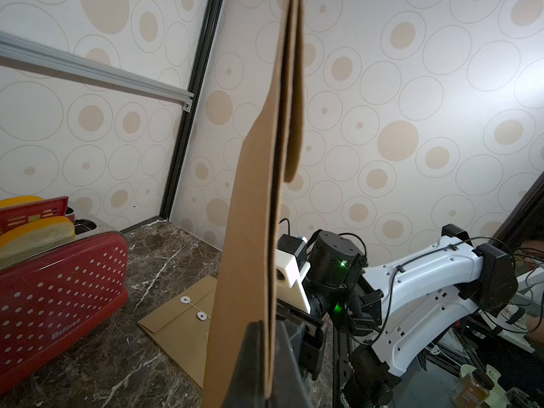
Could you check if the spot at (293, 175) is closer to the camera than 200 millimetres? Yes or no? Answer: Yes.
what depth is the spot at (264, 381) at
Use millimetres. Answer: About 62 millimetres.
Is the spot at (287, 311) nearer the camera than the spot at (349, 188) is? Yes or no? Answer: Yes.
